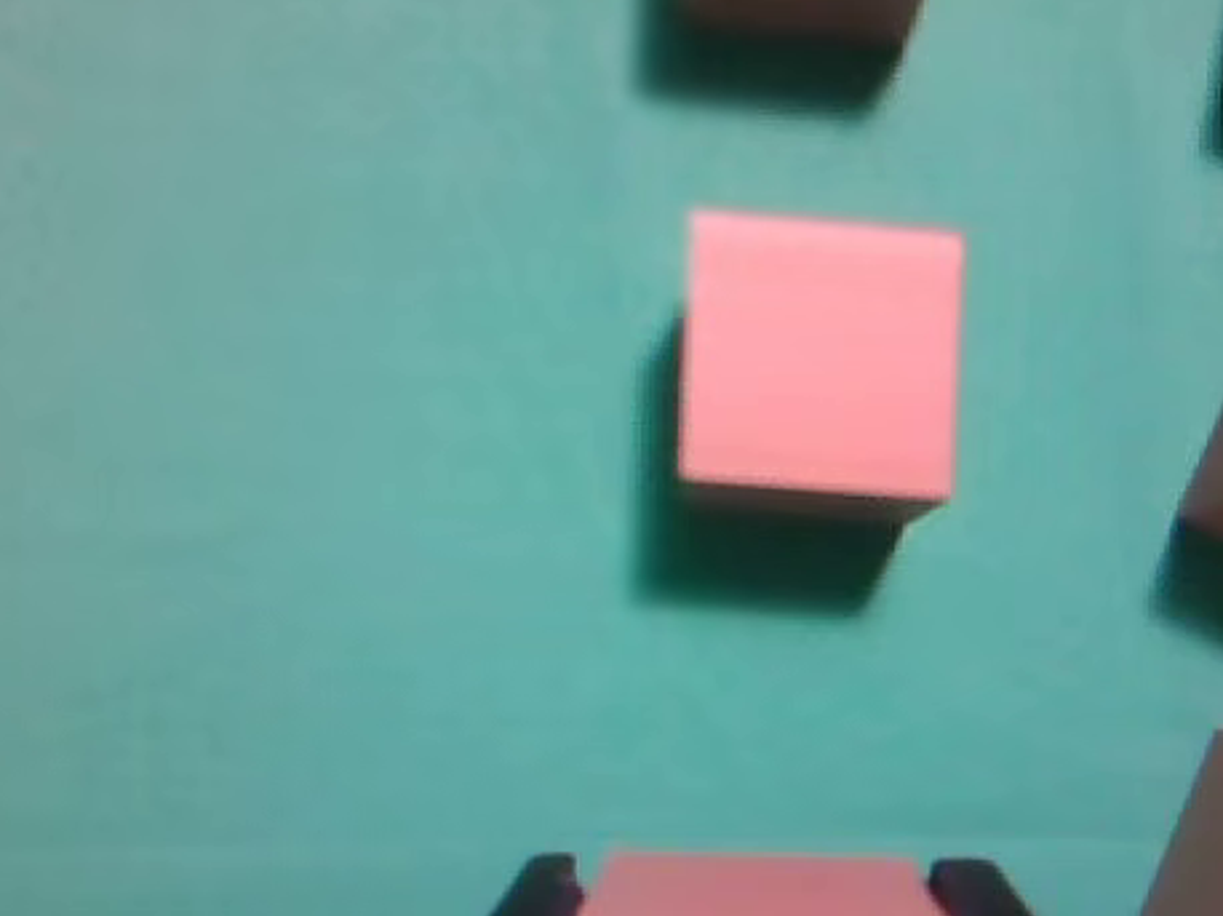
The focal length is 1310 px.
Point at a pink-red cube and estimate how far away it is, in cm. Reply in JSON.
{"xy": [821, 356], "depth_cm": 14.5}
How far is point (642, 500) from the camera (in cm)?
17.3
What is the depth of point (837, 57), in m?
0.174
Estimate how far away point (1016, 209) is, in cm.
17.6
